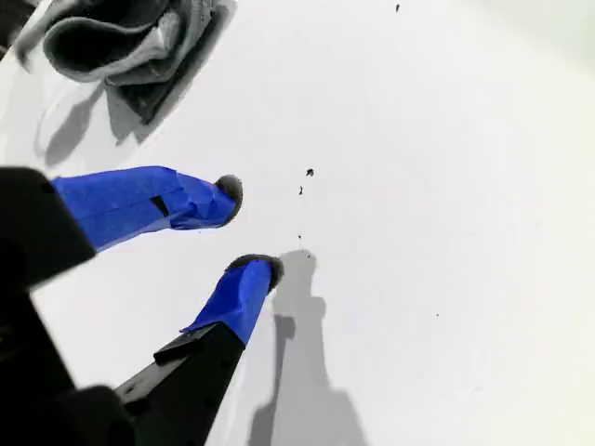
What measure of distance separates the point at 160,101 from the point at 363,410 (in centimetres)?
23.3

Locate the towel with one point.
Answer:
(122, 42)

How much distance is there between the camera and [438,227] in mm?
137

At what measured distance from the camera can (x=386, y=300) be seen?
0.140 m

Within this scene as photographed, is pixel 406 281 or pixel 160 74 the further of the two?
pixel 160 74

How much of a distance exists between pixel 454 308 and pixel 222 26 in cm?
22.1

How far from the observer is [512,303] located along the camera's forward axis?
0.118 metres

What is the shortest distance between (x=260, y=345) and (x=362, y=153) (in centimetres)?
8.6

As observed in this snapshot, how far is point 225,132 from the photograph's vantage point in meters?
0.227

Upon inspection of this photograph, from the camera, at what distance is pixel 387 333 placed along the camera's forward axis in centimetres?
13.6

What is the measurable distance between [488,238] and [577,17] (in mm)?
74

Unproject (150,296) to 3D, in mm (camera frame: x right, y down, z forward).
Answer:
(-80, 39, 223)

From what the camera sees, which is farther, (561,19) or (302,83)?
(302,83)

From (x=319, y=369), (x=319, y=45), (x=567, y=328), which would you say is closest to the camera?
(x=567, y=328)

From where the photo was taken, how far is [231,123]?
0.744ft

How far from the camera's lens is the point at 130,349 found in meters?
0.216

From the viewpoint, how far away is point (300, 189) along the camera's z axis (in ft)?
0.594

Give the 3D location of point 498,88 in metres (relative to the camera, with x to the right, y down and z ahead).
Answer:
(0.065, -0.044, 0.139)
